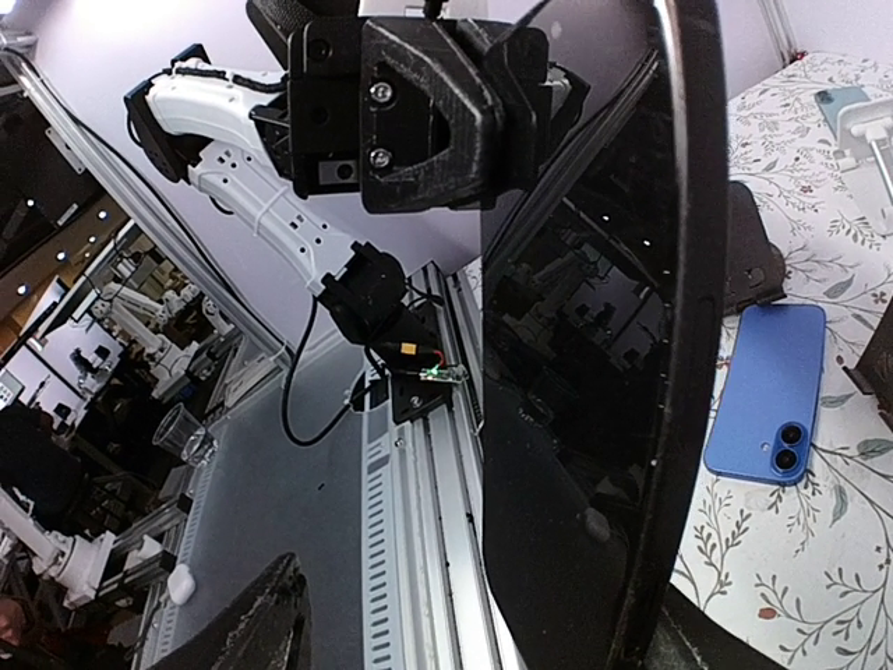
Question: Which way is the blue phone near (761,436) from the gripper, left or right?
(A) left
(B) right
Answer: B

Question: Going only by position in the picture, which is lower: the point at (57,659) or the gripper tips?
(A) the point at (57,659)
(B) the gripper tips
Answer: A

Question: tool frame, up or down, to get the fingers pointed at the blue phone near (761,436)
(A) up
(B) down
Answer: B

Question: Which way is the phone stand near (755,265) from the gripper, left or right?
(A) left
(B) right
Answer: B

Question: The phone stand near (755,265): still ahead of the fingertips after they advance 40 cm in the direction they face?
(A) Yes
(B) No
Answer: B

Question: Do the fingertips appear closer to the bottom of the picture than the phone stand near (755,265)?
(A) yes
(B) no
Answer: A

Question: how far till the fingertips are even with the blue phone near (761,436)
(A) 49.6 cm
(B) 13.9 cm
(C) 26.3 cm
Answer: B

